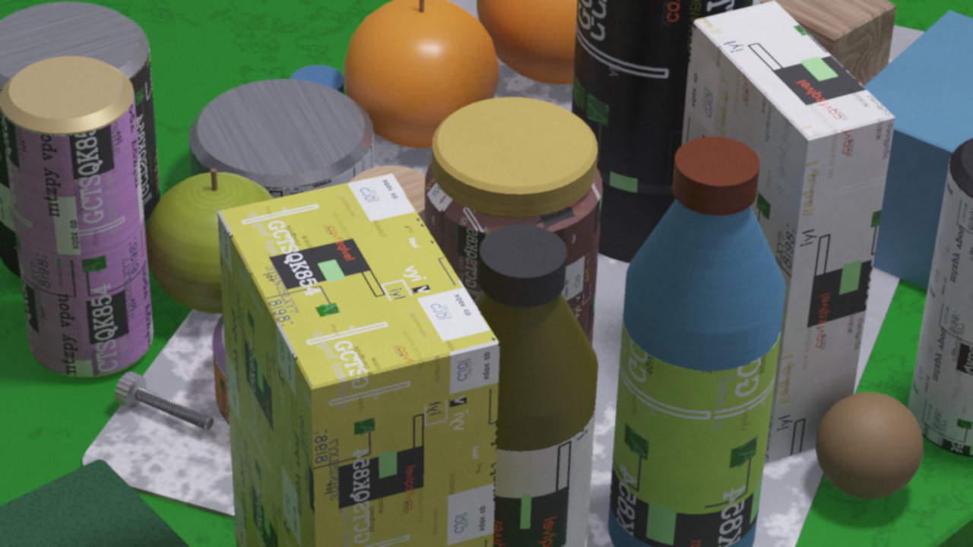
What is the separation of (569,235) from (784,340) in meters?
0.10

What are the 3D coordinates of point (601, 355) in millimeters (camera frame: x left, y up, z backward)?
(-50, -36, -1065)

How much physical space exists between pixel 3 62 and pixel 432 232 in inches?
8.21

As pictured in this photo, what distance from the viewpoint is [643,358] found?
2.964 feet

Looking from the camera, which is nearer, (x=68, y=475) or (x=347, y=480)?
(x=347, y=480)

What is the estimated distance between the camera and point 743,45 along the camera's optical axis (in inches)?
37.84

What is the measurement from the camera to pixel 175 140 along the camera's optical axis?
3.899ft

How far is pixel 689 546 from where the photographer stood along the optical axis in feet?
3.11

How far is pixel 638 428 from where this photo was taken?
924mm

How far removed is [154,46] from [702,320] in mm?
464

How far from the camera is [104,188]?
98.9cm

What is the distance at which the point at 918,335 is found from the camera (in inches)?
42.71

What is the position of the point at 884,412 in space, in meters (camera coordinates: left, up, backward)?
(-0.157, -0.055, -0.976)

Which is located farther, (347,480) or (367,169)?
(367,169)

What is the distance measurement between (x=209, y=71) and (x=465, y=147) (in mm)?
312

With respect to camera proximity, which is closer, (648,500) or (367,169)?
(648,500)

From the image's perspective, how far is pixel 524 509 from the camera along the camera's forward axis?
0.89 meters

